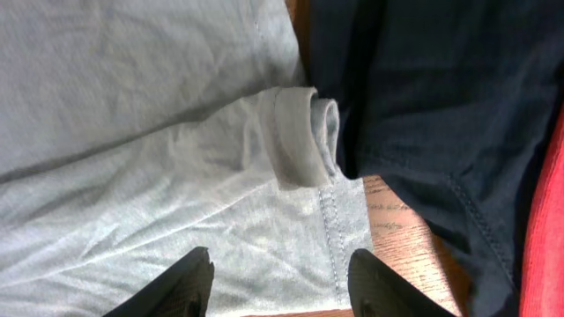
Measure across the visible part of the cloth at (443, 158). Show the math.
Real span ~ 7.9 cm
Endpoints: (337, 158), (542, 158)
Span in pixels = 542 - 337 = 205 px
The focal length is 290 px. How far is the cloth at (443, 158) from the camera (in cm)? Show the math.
Distance = focal length * real span / span in pixels = 290 * 7.9 / 205 = 11.2 cm
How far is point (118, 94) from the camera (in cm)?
14.5
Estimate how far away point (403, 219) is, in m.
0.14
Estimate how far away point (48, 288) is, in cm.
17.3
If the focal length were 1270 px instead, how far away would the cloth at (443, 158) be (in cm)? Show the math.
Distance = focal length * real span / span in pixels = 1270 * 7.9 / 205 = 48.9 cm
